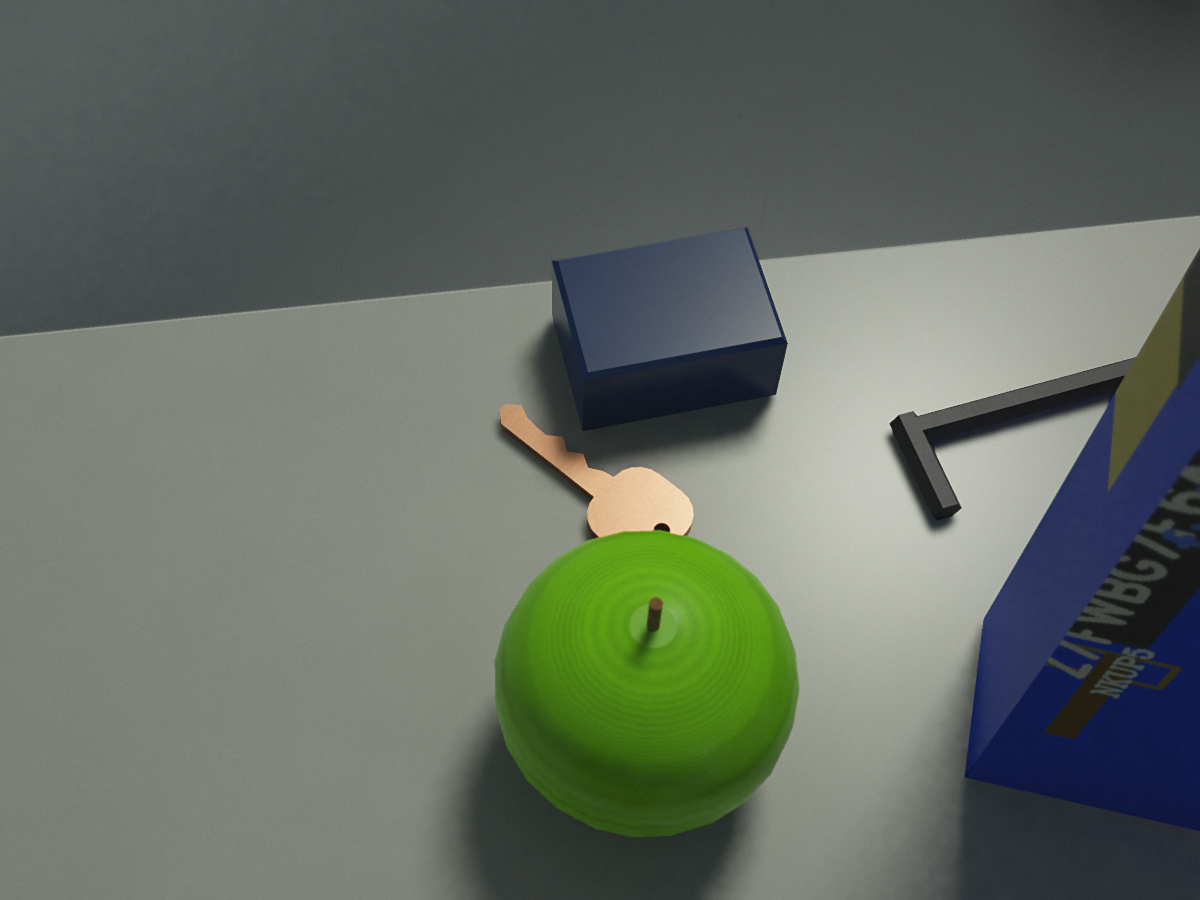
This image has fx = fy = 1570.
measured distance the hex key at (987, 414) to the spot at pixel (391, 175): 97.6cm
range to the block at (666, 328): 36.3cm
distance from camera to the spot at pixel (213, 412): 37.8cm
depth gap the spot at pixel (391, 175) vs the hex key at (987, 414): 91.4cm
